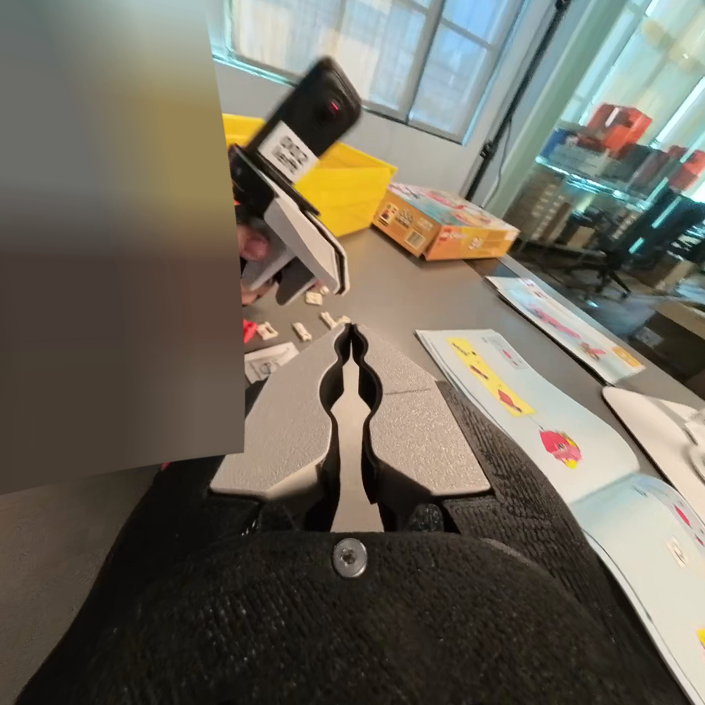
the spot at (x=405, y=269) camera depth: 0.452 m
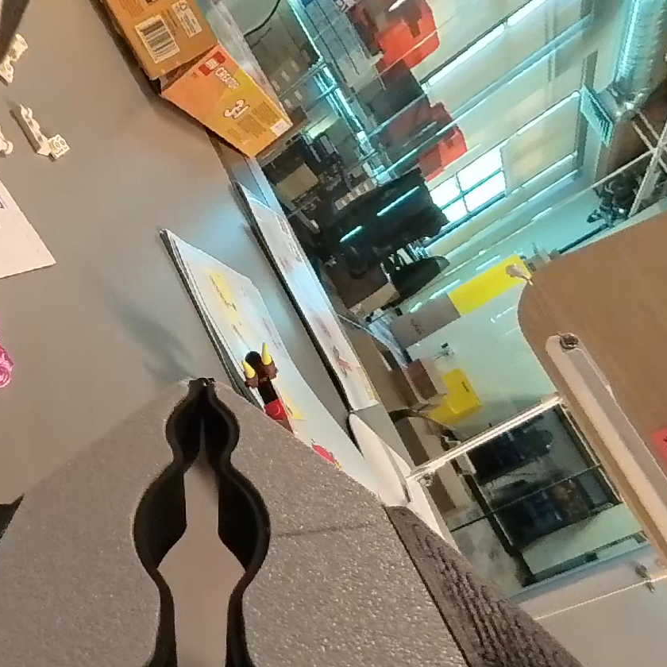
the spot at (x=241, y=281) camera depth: 0.462 m
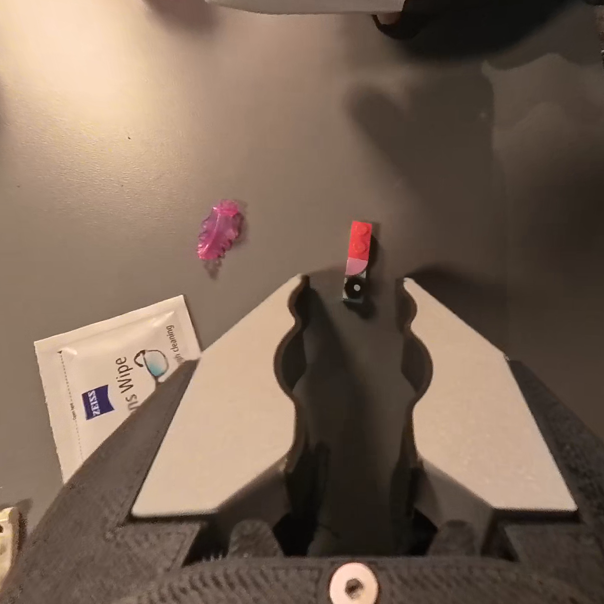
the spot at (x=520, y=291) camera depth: 0.152 m
